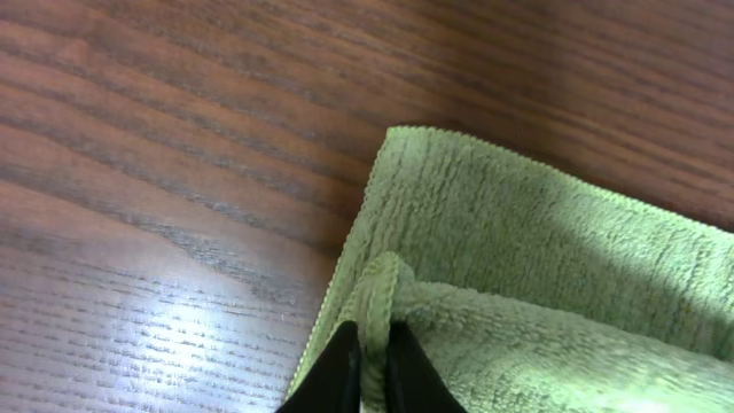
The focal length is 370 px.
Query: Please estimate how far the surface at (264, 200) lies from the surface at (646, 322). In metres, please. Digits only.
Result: 0.150
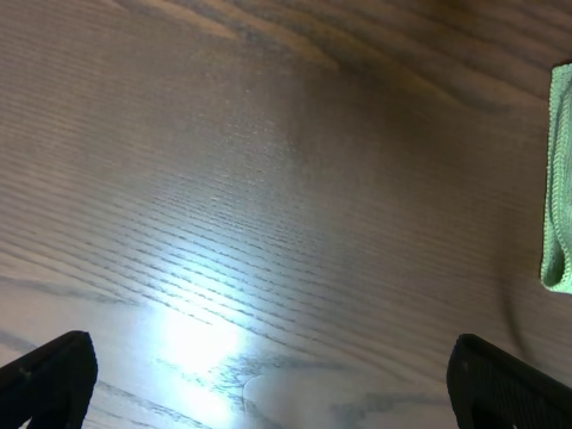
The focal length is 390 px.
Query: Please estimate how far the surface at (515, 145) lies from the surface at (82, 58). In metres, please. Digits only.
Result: 0.270
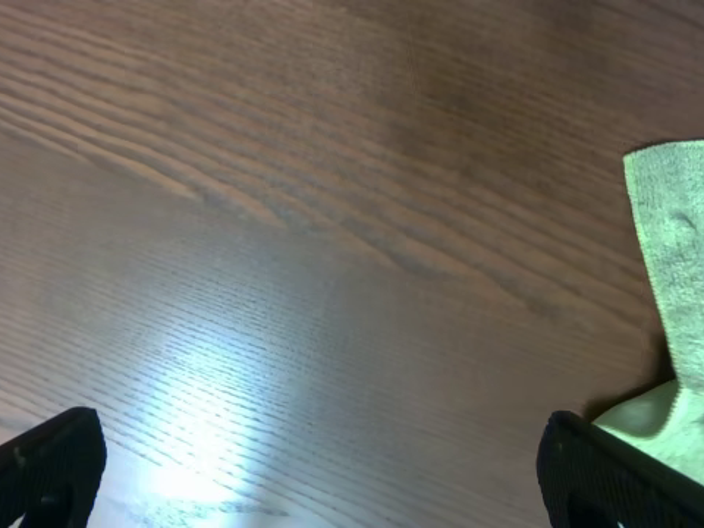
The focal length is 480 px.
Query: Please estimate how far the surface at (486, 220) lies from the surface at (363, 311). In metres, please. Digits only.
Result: 0.097
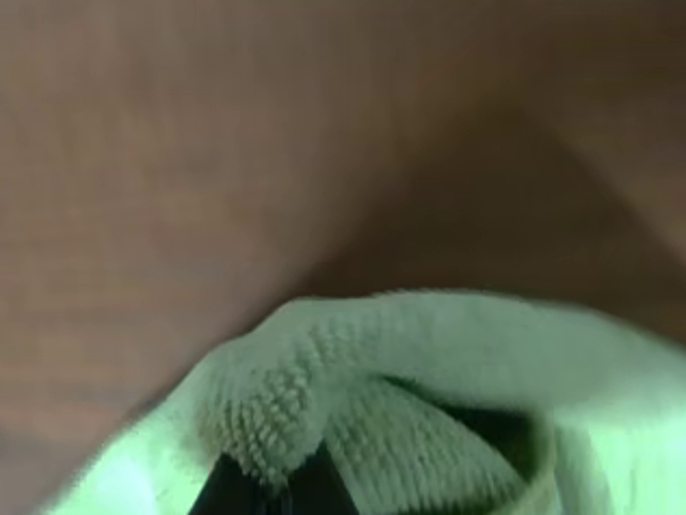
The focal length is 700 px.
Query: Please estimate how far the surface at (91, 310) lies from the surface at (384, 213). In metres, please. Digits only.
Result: 0.114
